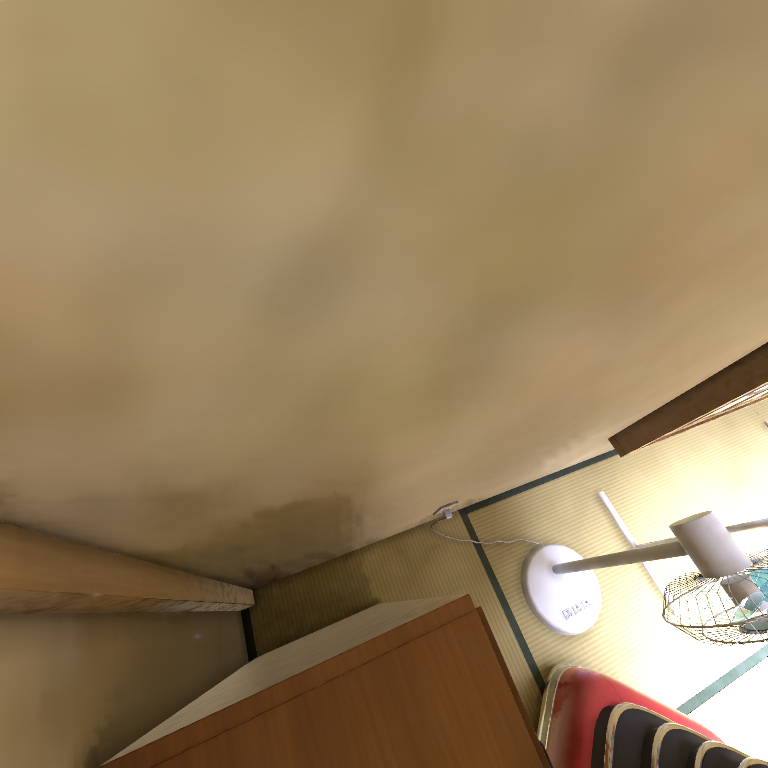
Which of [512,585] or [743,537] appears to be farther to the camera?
[743,537]

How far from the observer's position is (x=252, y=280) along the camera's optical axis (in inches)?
7.37

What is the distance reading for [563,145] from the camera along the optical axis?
186 millimetres

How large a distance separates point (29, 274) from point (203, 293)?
6.3cm

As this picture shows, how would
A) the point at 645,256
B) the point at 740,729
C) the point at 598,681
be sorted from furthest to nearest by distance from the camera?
the point at 740,729
the point at 598,681
the point at 645,256

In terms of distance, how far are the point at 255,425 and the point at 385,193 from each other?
218mm

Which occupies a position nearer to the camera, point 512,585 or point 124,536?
point 124,536

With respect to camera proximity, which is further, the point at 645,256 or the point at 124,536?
the point at 124,536

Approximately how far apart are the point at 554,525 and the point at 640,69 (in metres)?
1.72

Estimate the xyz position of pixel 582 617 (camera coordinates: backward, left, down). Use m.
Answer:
(-1.383, -0.739, 0.869)

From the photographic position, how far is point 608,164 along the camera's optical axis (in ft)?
0.68

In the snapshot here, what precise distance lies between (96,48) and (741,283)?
2.057 ft

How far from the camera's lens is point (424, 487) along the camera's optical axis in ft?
2.78

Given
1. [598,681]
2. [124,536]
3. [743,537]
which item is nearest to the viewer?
[124,536]

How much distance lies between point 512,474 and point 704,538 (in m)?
0.49

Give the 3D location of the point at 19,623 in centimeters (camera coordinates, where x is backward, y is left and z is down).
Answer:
(-35.4, 34.8, 22.9)

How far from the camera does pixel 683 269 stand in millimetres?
361

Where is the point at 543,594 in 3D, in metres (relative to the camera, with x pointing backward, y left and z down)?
(-1.405, -0.603, 0.796)

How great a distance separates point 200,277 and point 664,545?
1244 millimetres

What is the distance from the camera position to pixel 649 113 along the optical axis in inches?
7.43

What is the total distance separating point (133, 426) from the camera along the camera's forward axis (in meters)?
0.25

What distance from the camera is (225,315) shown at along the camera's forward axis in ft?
0.66

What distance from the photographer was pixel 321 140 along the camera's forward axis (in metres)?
0.14
